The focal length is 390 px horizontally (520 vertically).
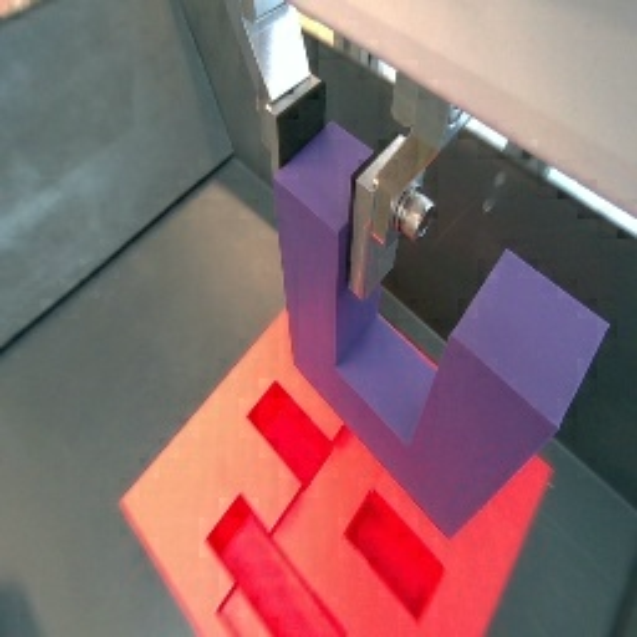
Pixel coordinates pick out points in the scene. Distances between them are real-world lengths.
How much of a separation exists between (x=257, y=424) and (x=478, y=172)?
24.3 cm

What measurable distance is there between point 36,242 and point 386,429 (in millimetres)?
426

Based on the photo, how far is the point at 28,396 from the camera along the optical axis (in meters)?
0.382

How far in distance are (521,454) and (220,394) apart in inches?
9.96

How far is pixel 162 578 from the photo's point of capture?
0.312m

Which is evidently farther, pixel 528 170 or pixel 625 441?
pixel 625 441

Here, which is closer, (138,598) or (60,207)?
(138,598)

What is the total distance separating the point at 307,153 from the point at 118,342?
34.3cm

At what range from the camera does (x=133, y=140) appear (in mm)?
467

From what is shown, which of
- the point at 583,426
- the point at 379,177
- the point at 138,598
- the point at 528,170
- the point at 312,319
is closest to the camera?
the point at 379,177

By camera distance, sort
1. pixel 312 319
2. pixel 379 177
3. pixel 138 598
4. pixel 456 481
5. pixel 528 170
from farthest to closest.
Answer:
pixel 138 598
pixel 528 170
pixel 312 319
pixel 456 481
pixel 379 177

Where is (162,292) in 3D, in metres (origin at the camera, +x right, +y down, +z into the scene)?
(-0.167, -0.022, 0.435)

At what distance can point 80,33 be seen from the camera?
438mm

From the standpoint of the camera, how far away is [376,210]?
4.49 inches

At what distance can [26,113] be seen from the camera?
41.2 centimetres

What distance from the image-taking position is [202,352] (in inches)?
15.82

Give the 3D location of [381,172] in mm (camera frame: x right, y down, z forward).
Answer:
(20, -31, 110)

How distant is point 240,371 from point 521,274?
252 mm

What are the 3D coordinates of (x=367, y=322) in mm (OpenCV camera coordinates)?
(26, 1, 184)

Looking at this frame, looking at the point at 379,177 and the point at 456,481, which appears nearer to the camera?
the point at 379,177

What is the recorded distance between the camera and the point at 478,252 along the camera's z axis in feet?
1.132

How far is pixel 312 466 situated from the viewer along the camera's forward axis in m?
0.337

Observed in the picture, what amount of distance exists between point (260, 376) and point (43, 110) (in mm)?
337
